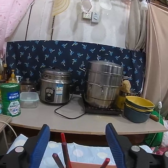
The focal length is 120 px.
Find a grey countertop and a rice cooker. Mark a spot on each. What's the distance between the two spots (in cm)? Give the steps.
Grey countertop: pixel (88, 123), depth ≈ 70.3 cm
Rice cooker: pixel (55, 88), depth ≈ 85.0 cm
Offset across the image ≈ 31.1 cm
Depth offset = 85.0 − 70.3 = 14.7 cm
Straight-line distance = √(offset across the image² + depth offset²) = √(31.1² + 14.7²) = 34.4 cm
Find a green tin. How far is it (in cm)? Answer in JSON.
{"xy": [11, 99], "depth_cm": 60.0}
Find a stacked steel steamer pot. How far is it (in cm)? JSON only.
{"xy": [104, 84], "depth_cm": 77.7}
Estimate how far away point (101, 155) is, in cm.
46.4
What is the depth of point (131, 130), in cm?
66.6
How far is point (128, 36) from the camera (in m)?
1.119
